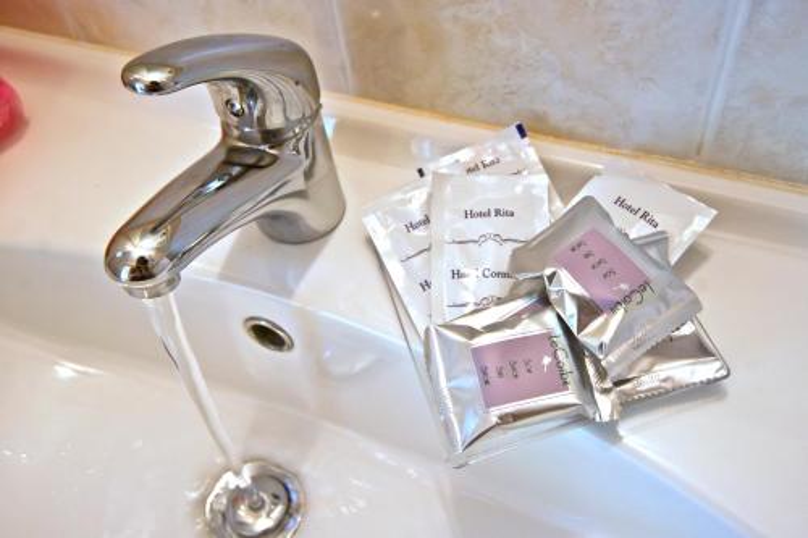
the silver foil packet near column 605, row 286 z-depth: 0.467 meters
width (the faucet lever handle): 0.045 meters
